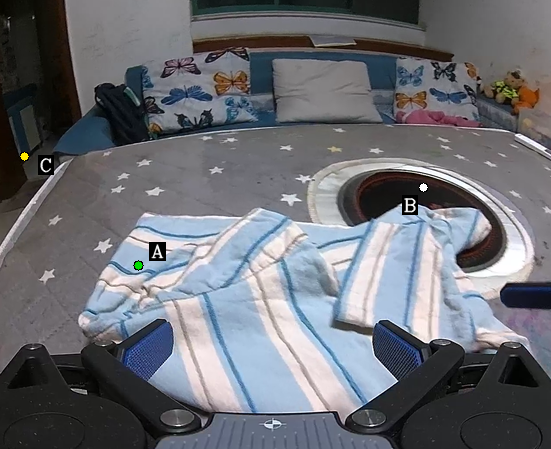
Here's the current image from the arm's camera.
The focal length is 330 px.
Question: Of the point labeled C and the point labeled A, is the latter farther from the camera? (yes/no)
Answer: No

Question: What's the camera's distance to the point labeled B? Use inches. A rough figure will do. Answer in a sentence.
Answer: In this image, the depth of the point labeled B is roughly 17 in.

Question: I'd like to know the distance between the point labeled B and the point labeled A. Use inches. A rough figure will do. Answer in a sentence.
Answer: Measured point to point, the point labeled B and the point labeled A are 15 in apart.

